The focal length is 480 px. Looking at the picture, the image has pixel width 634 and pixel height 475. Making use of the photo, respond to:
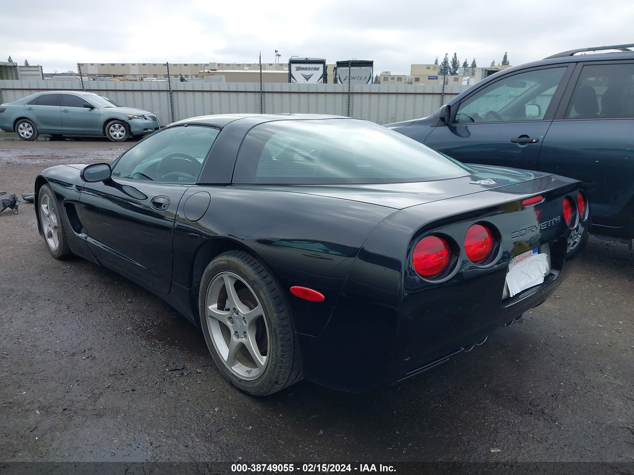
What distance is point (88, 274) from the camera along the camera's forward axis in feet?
13.0

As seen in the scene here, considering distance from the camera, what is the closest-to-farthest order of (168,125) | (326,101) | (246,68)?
(168,125) → (326,101) → (246,68)

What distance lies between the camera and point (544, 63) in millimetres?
4297

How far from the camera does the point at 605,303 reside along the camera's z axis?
137 inches

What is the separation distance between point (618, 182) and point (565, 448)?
245 cm

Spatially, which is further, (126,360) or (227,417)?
(126,360)

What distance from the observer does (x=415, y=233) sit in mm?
1739

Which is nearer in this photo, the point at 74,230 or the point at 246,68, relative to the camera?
the point at 74,230

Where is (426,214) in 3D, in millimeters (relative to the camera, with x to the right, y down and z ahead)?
(418, -89, 1837)

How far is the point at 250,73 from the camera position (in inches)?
982

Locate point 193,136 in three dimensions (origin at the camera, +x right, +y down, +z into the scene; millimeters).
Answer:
(-771, -631, 3016)

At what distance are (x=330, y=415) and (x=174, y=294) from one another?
1.13 m

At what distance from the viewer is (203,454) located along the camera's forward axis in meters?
1.95

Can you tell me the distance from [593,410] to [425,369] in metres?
0.94

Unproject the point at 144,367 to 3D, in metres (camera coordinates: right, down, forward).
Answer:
(-0.92, 0.70, 2.59)

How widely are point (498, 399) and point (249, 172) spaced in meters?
1.67

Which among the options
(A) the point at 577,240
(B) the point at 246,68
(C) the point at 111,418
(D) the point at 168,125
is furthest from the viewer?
(B) the point at 246,68

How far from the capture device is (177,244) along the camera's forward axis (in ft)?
8.46

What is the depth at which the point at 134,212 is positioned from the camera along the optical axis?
296 centimetres

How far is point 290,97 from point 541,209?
16485mm

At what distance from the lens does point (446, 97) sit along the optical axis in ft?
57.7

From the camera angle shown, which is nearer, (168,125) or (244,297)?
(244,297)

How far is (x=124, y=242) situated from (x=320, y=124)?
57.5 inches
